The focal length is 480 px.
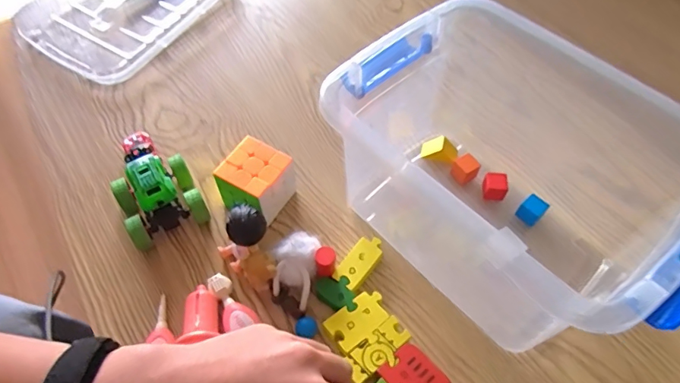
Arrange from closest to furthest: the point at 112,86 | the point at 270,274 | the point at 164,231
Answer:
the point at 270,274
the point at 164,231
the point at 112,86

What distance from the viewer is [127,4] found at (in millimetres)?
672

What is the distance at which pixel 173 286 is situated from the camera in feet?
1.473

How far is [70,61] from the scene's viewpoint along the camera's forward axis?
1.960 ft

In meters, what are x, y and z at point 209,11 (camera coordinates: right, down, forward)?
(-0.184, -0.252, 0.665)

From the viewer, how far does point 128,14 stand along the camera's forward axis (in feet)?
2.208

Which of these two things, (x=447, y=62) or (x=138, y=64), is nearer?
(x=447, y=62)

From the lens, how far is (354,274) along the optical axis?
0.437m

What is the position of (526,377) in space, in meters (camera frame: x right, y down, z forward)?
(0.156, 0.156, 0.406)

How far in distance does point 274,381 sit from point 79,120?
431mm

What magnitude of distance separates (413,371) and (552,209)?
228mm

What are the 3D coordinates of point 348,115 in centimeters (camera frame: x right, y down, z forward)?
(0.6, -6.3, 40.4)

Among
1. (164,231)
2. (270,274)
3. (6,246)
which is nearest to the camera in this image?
(270,274)

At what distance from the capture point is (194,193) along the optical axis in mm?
468

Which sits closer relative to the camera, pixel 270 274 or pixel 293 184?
pixel 270 274

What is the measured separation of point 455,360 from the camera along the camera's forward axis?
412 millimetres

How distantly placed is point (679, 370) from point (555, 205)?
17.3 centimetres

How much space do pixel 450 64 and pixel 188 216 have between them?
30.2 centimetres

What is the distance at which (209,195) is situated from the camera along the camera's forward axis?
1.632 ft

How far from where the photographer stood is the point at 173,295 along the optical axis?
1.464 feet

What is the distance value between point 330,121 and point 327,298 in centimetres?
15.9

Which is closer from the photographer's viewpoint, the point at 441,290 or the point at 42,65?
the point at 441,290

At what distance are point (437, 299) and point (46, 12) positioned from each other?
639mm
